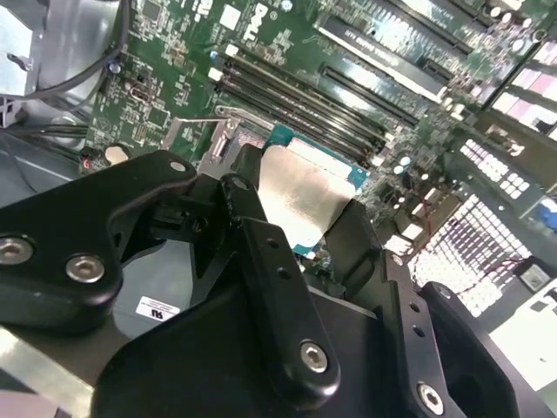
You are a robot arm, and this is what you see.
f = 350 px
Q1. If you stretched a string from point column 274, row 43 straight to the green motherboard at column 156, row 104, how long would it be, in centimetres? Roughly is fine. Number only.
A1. 11

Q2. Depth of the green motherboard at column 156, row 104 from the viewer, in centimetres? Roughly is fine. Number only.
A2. 28

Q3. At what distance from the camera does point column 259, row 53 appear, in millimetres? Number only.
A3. 262

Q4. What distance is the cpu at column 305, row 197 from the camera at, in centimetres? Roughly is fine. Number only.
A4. 15

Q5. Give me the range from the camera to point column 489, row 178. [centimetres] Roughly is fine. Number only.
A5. 25

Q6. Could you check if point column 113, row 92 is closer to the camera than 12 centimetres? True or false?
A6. False

